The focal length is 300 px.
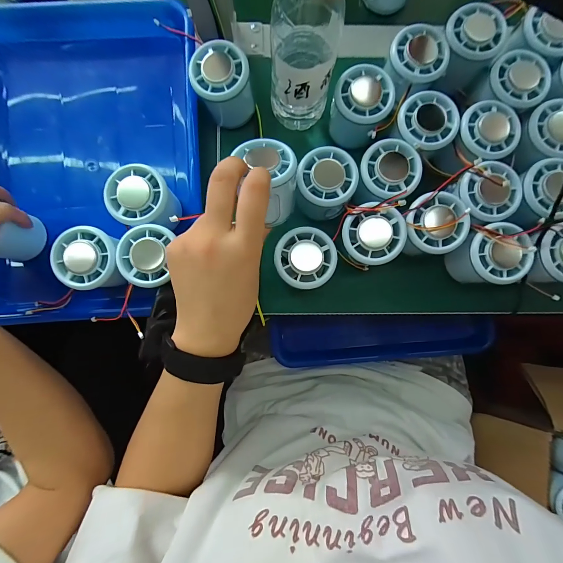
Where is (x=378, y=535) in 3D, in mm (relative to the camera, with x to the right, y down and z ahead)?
(64, 169, 197)

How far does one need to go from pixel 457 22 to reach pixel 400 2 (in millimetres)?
95

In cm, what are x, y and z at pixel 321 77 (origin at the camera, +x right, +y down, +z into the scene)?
(3.5, -17.9, 26.0)

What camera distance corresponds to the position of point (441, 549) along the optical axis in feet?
0.581

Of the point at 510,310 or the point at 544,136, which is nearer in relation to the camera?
the point at 544,136

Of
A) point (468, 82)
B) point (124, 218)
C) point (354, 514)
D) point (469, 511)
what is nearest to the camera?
point (469, 511)

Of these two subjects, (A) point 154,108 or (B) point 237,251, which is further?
(A) point 154,108

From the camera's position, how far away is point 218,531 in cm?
22.2

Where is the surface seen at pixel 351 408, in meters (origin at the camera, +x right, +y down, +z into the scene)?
(0.090, 0.163, 0.382)

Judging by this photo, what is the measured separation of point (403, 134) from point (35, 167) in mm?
389

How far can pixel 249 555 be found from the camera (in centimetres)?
19.5

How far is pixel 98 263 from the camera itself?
0.875 feet

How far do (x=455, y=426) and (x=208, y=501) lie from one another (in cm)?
33.4

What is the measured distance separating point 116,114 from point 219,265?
0.262 meters

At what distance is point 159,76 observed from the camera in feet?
1.085

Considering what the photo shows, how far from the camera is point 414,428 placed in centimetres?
38.0

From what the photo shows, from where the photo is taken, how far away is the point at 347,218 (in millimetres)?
277

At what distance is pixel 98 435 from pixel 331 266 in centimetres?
28.5

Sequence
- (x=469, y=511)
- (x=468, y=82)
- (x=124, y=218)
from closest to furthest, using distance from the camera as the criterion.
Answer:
(x=469, y=511) < (x=124, y=218) < (x=468, y=82)

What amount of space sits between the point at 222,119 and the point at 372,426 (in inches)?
15.84

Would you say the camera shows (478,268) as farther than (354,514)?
Yes

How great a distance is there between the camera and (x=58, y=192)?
0.327 m

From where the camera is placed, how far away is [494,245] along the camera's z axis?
0.273m
